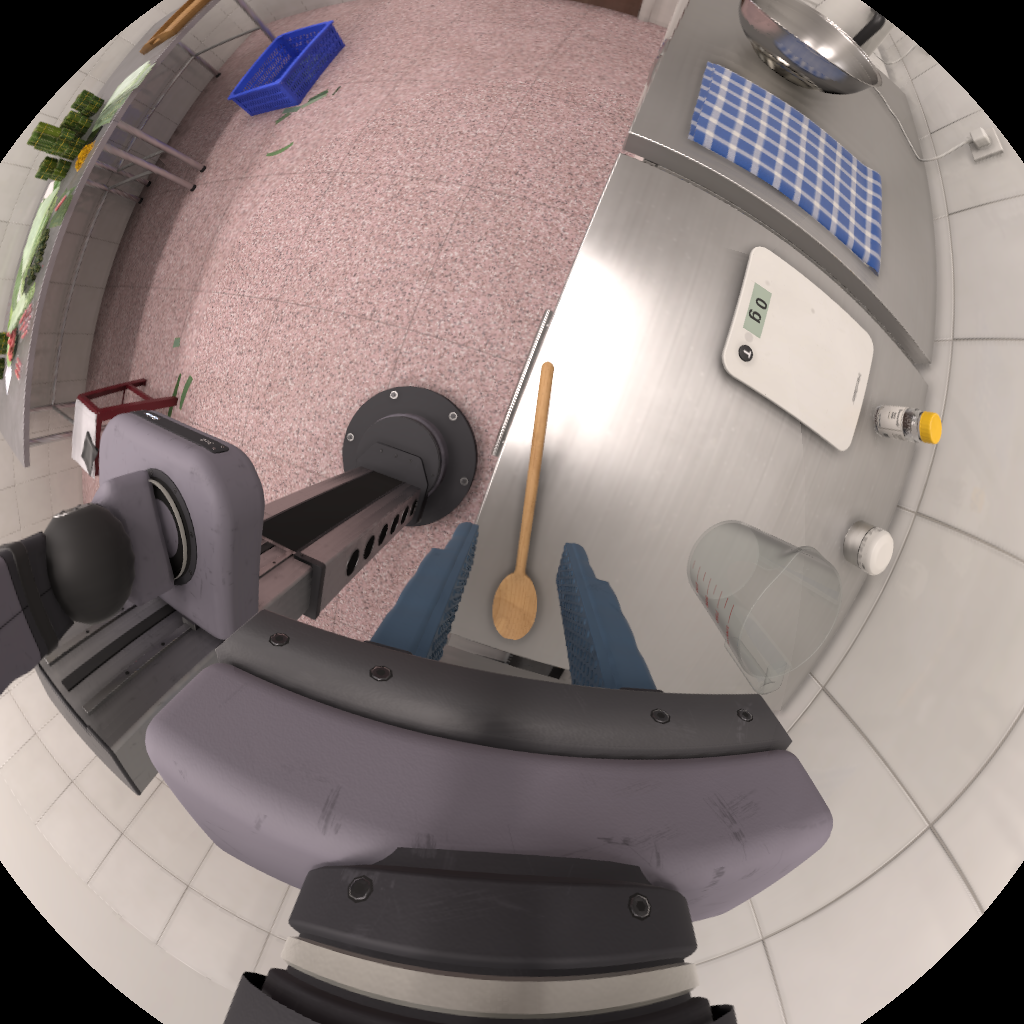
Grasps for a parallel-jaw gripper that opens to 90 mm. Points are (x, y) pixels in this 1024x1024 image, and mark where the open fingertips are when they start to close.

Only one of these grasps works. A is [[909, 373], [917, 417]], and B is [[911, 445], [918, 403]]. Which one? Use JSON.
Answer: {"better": "B", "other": "finger_hits_object"}

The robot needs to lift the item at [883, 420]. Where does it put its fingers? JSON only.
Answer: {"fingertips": [[915, 449], [917, 401]]}

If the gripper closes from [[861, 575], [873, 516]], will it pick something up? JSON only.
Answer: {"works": true}

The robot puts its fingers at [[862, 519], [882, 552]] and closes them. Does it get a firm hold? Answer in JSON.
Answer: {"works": true}

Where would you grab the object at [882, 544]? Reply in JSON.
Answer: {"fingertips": [[855, 574], [878, 519]]}

